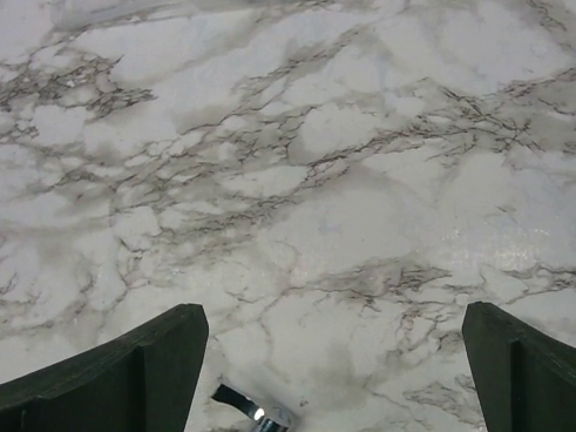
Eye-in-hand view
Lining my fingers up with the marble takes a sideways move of 0.045 m to the right.
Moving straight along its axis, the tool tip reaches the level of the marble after 0.228 m.
